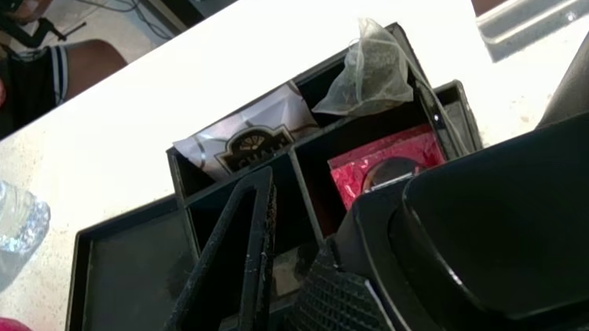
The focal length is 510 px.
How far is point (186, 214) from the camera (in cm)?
32.0
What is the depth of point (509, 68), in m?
0.356
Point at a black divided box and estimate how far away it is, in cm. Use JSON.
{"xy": [302, 152], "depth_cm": 30.8}
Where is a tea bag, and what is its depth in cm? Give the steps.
Position in the image: (368, 73)
Opposite edges: (344, 67), (411, 102)
Apparent span = sqrt((411 - 344)^2 + (102 - 67)^2) = 76 px
Physical span ≈ 4.1 cm
Distance from the camera = focal length * physical span / apparent span = 510 * 4.1 / 76 = 27.5 cm
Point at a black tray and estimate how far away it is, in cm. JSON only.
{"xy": [113, 318], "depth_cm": 43.0}
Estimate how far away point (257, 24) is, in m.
0.517
